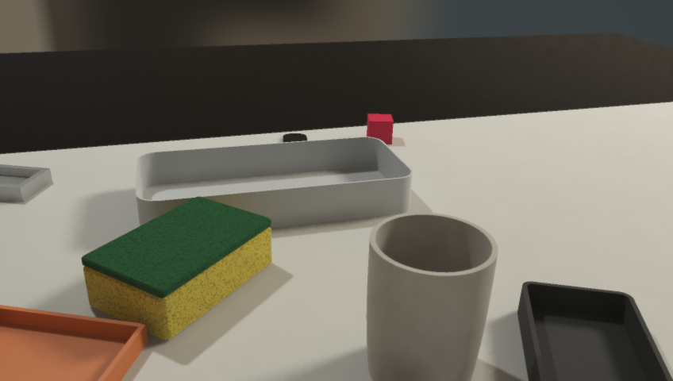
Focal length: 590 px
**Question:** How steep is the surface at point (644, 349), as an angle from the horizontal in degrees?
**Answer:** 90°

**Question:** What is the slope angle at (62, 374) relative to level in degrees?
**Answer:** 0°

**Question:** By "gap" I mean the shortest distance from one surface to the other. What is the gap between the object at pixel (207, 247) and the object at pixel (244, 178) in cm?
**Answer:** 0.5 centimeters

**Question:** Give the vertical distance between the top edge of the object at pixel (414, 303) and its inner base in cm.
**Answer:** 7.8 centimeters

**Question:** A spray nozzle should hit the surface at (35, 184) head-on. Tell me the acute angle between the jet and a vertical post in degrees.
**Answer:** 89°

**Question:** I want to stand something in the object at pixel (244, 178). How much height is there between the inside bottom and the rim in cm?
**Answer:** 3.2 centimeters

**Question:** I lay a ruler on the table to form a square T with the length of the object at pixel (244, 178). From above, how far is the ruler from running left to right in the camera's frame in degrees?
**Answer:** 73°

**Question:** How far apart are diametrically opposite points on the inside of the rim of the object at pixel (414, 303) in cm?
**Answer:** 5.9 centimeters

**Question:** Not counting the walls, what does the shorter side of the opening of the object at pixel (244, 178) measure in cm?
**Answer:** 10.3 centimeters

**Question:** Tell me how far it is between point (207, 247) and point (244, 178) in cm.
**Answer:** 19.4 centimeters

